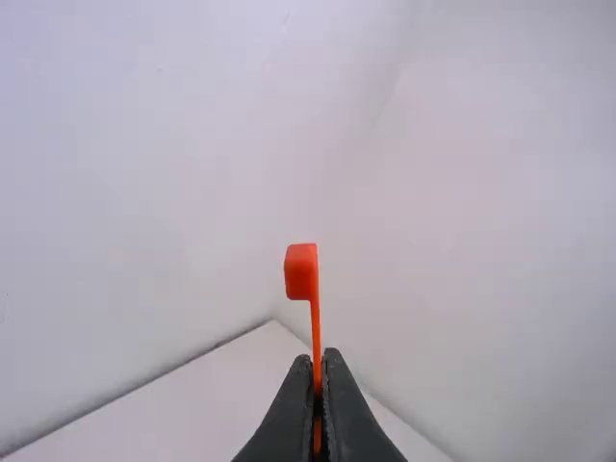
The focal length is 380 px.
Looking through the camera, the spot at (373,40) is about 70.6 cm away.
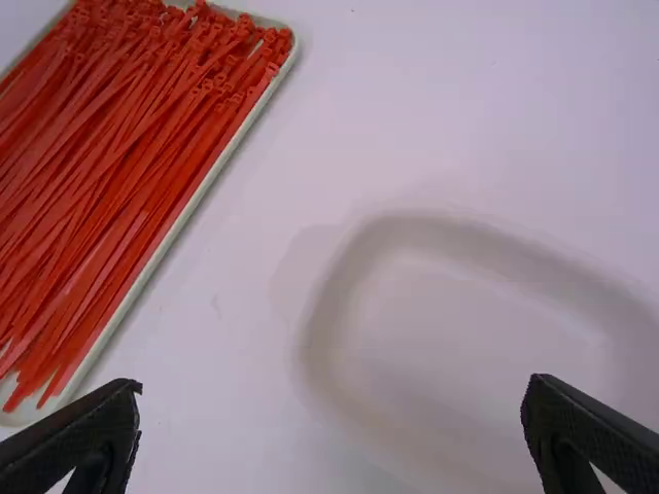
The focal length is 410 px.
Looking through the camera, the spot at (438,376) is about 24.2 cm away.
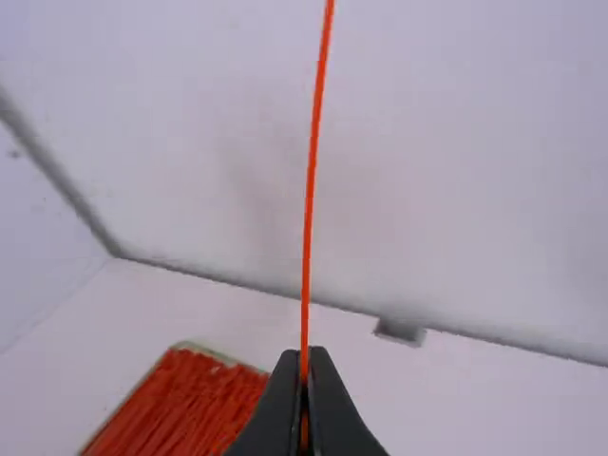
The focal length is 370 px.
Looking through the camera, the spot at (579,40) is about 25.6 cm away.
